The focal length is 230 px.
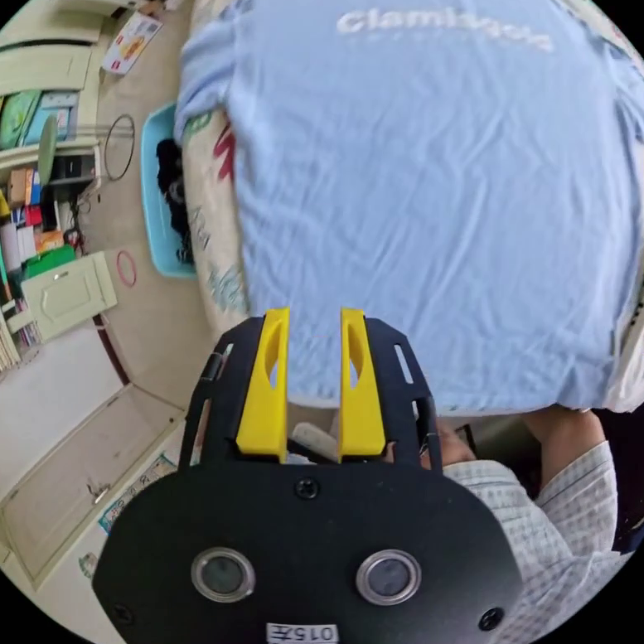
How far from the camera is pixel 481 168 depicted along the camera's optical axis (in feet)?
0.687

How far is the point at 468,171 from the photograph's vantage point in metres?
0.216

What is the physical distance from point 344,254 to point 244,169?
8.12 inches

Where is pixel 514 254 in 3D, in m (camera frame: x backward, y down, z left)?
(-0.246, -0.086, -0.266)

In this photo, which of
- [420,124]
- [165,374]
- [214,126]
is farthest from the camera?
[165,374]

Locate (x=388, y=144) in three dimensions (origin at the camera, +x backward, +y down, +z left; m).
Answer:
(-0.231, -0.219, -0.086)

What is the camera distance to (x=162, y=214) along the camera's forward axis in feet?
2.490

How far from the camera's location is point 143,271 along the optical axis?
129.2cm

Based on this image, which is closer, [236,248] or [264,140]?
[264,140]

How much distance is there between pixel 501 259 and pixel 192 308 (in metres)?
1.496

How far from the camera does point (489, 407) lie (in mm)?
356

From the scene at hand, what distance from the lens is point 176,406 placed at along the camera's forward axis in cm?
197.1

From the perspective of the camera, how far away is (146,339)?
1.627 m

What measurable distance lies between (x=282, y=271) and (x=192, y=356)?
150.4cm

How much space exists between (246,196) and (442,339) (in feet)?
1.226

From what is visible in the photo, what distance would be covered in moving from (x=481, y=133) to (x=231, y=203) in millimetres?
393

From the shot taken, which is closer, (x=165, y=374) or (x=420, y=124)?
(x=420, y=124)

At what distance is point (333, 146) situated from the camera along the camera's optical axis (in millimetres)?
251

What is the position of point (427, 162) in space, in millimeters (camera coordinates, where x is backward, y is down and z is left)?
(-228, -194, -133)

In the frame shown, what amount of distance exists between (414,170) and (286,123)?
18.8cm

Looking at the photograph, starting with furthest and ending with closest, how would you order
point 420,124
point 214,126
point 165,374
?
point 165,374, point 214,126, point 420,124

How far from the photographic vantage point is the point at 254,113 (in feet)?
0.801

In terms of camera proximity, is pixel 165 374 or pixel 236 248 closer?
pixel 236 248
